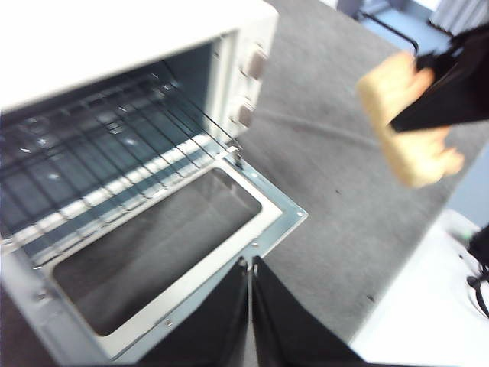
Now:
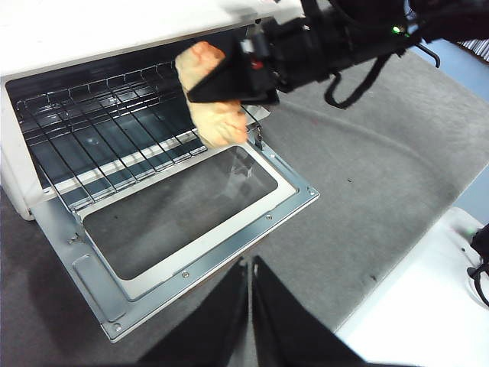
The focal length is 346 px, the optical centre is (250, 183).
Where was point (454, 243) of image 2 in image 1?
[451, 251]
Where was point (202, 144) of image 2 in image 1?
[176, 171]
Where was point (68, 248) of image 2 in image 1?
[36, 305]
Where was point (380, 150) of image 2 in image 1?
[367, 155]
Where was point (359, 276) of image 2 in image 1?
[356, 298]
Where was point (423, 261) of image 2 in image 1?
[421, 273]
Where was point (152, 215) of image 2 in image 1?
[129, 253]
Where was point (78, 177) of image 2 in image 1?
[41, 222]
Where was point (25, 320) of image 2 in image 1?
out of view
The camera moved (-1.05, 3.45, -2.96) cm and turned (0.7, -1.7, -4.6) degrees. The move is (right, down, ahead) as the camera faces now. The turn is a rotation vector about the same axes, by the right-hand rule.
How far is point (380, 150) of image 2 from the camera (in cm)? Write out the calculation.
Same point in image 1: (367, 155)
Lens distortion: small
Corrected for the turn = (367, 155) rotated by (-0.7, 1.7, 4.6) degrees = (380, 169)
Parallax in y = 169 − 150 = 19 px
Pixels from centre = 169 − 183 = -14 px
Depth = (focal length × move down − pixels from centre × move ahead) ÷ parallax = (346 × 3.45 − (-14) × (-2.96)) ÷ 19 = (1193.7 − 41.44) ÷ 19 = 1152.26 ÷ 19 = 60.6 cm
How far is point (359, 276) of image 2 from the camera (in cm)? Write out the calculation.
Same point in image 1: (356, 298)
Lens distortion: small
Corrected for the turn = (356, 298) rotated by (-0.7, 1.7, 4.6) degrees = (358, 312)
Parallax in y = 312 − 276 = 36 px
Pixels from centre = 312 − 183 = 129 px
Depth = (focal length × move down − pixels from centre × move ahead) ÷ parallax = (346 × 3.45 − 129 × (-2.96)) ÷ 36 = (1193.7 − (-381.84)) ÷ 36 = 1575.54 ÷ 36 = 43.8 cm
